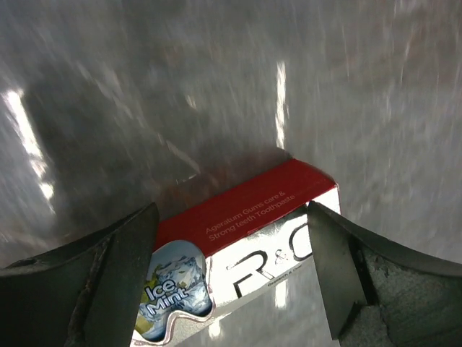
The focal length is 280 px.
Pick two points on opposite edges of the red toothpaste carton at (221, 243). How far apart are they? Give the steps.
Physical size ≈ 6.2 cm
Opposite edges: (199, 204), (253, 298)
Size in the image = √((253 − 199)² + (298 − 204)²) = 108 px
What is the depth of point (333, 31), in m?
0.167
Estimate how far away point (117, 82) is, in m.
0.129
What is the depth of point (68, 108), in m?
0.125
